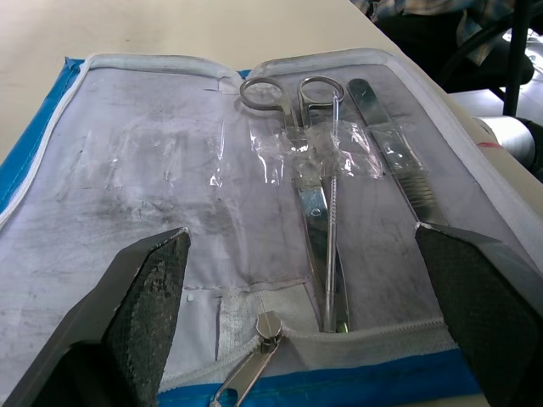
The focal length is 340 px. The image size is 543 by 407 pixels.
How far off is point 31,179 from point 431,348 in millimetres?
140

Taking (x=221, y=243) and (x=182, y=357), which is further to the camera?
(x=221, y=243)

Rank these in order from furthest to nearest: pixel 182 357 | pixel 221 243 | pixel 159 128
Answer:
1. pixel 159 128
2. pixel 221 243
3. pixel 182 357

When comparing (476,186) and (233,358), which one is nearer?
(233,358)

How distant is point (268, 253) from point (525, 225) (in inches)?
3.33

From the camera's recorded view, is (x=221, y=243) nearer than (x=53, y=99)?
Yes

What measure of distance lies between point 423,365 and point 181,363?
60 mm

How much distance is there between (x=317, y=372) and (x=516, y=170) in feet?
0.360

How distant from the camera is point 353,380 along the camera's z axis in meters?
0.082

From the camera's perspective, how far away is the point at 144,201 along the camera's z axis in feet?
0.378

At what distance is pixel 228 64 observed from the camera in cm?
18.6

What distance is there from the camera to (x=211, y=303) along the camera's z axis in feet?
0.308

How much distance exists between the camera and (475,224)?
4.33 inches

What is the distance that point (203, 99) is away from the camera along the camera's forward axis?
0.157 meters

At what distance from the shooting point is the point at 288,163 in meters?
0.130

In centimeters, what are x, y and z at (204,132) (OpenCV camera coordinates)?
(-2.8, -3.0, 14.0)

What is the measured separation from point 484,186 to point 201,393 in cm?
11.5

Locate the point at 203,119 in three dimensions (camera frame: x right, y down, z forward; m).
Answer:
(-0.031, -0.038, 0.147)

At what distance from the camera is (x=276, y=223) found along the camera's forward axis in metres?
0.111

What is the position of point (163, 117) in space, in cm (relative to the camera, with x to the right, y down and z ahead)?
(-4.8, -3.8, 14.6)

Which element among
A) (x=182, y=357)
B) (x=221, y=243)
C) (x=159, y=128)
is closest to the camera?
(x=182, y=357)

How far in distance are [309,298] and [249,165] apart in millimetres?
57

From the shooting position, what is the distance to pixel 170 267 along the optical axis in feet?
0.279
